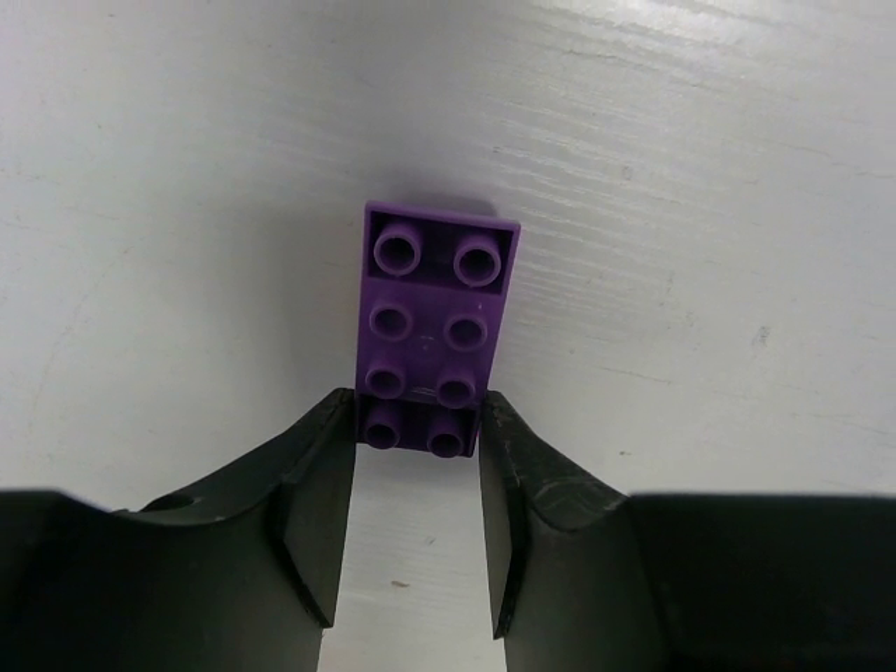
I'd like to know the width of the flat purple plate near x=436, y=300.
~0.032 meters

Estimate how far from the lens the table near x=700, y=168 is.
~0.122 meters

